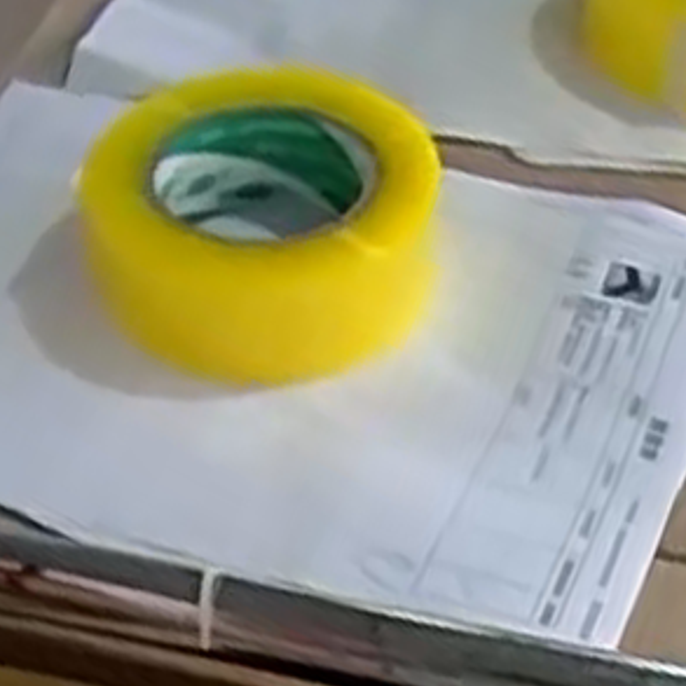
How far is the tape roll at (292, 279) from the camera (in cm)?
63.9
